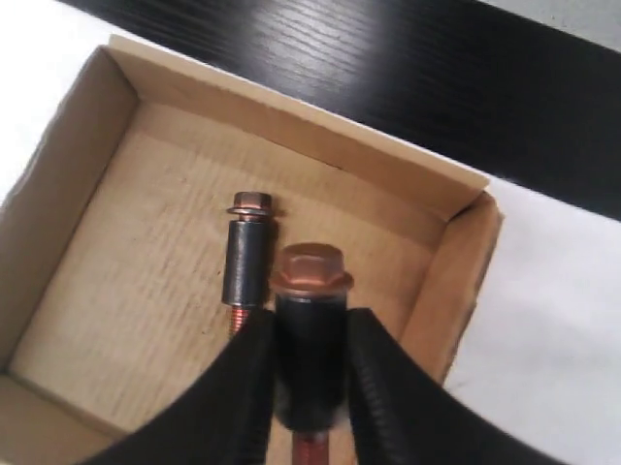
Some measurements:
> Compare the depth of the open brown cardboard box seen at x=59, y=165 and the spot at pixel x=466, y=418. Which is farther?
The open brown cardboard box seen at x=59, y=165, it's more distant.
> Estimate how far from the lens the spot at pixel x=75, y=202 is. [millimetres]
That's 210 millimetres.
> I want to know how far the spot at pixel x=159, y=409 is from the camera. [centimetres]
About 20.4 centimetres.
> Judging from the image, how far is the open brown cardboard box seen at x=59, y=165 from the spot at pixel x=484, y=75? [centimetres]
~19.5 centimetres
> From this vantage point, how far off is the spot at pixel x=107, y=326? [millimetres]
It's about 211 millimetres away.
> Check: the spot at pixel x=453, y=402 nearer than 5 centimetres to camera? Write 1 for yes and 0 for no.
0
